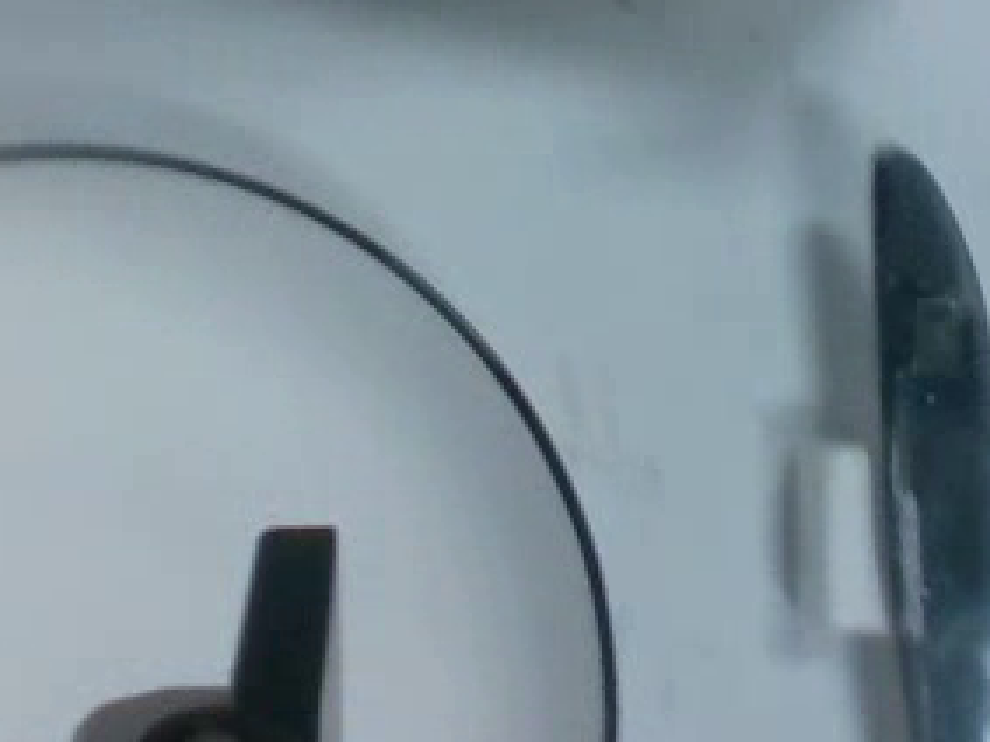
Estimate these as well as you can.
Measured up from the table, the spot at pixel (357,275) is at 1.7 cm.
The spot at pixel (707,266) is 0.0 cm above the table.
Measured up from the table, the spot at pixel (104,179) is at 1.5 cm.
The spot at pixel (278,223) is 1.6 cm above the table.
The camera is 36.1 cm above the table.
